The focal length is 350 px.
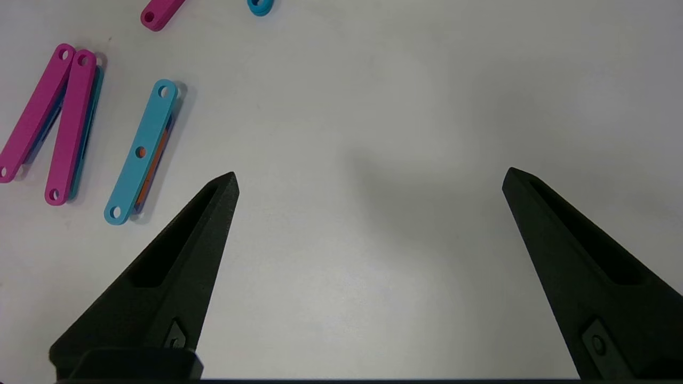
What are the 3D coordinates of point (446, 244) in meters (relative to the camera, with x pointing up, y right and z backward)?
(-0.032, 0.068, -0.230)

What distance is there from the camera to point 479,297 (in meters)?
0.223

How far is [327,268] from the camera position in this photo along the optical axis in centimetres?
24.3

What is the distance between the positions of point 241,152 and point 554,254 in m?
0.222

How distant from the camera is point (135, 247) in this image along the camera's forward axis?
274 millimetres

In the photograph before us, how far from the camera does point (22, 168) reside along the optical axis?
0.981ft

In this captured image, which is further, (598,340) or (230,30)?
(230,30)

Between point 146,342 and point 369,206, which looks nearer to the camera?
point 146,342

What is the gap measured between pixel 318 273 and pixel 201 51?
0.197 metres

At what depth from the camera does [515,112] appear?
0.228 m

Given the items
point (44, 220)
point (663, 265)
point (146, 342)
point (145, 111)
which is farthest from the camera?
point (44, 220)

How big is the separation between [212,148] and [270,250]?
9.1cm

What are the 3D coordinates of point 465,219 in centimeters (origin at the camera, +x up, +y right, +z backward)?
(-1.5, 8.0, -22.9)

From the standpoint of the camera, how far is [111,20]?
293 mm

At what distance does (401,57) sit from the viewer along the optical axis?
24.5 centimetres

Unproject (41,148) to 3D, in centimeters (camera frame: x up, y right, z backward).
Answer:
(4.2, -26.1, -29.7)

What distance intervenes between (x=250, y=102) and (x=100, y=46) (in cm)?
15.1

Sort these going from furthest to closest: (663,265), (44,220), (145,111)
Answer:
(44,220)
(145,111)
(663,265)

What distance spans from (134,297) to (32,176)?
0.319 m

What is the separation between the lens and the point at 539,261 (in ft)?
0.326

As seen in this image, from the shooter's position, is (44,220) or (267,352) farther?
(44,220)

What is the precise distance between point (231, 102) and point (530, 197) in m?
0.229

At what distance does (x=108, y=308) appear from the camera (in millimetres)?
70
